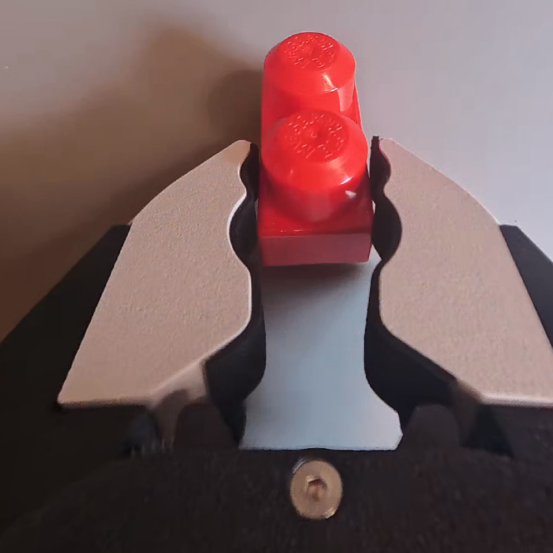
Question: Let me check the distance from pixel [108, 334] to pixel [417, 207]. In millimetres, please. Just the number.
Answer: 64

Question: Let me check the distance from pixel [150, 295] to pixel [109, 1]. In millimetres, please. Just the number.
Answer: 136

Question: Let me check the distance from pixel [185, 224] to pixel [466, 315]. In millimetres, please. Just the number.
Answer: 58

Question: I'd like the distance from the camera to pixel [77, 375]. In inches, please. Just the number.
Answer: 2.9

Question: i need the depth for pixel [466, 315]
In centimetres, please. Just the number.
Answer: 7.5

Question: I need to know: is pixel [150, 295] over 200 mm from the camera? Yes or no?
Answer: No

